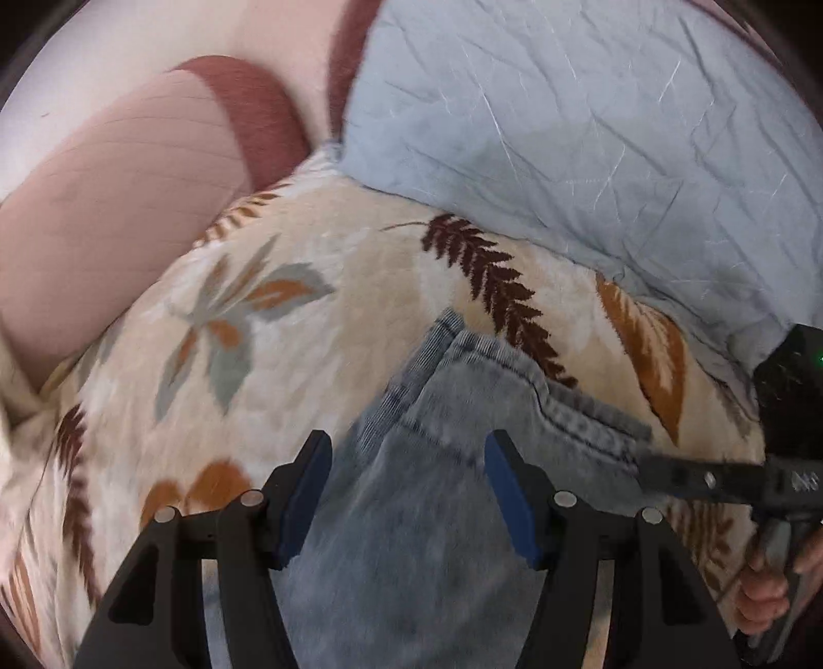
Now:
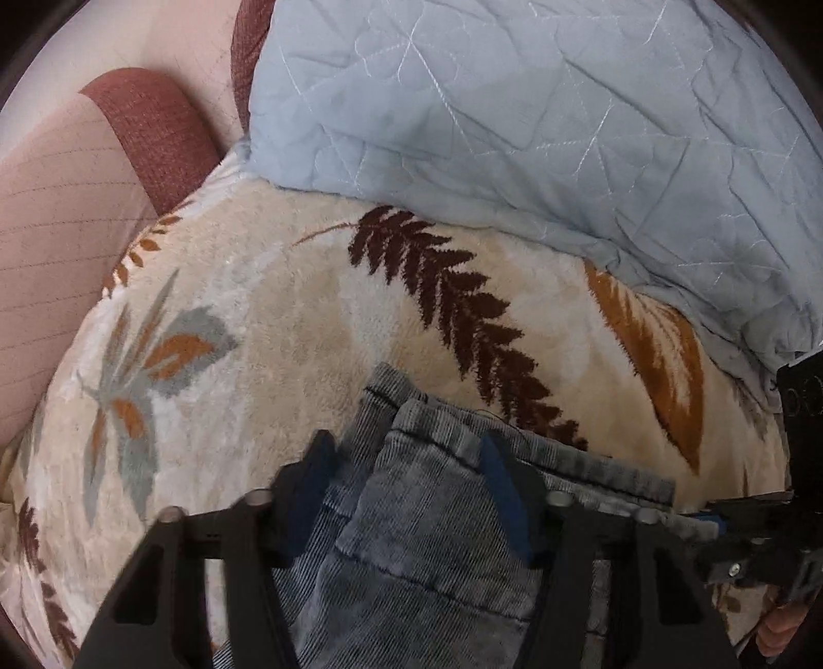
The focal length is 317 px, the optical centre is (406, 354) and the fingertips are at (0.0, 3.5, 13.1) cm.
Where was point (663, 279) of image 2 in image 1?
[659, 292]
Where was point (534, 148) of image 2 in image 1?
[563, 183]
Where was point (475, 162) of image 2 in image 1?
[519, 188]
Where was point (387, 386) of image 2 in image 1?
[450, 321]
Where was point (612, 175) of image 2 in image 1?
[621, 207]
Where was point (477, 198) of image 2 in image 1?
[519, 216]
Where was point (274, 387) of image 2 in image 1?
[361, 321]
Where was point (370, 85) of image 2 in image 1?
[448, 120]
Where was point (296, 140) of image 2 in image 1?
[384, 151]
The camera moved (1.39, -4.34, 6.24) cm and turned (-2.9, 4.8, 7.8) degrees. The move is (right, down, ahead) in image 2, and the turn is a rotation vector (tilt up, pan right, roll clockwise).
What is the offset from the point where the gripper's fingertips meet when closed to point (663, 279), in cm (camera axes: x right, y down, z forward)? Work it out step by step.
In image 1: (659, 292)
Lens distortion: too large to triangulate
Depth ~ 18.4 cm
Right of the camera ~ 20.4 cm
Down from the camera ~ -5.9 cm
From the fingertips = (right, down, depth) - fingertips = (20.4, -5.9, 18.4) - (0.0, 3.5, 13.1) = (20.4, -9.4, 5.3) cm
Between the fingers? no
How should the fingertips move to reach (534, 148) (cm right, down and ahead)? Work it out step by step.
In image 1: (563, 183)
Lens distortion: too large to triangulate
Depth ~ 17.2 cm
Right of the camera ~ 8.9 cm
Down from the camera ~ -14.2 cm
From the fingertips = (right, down, depth) - fingertips = (8.9, -14.2, 17.2) - (0.0, 3.5, 13.1) = (8.9, -17.7, 4.1) cm
Between the fingers? no
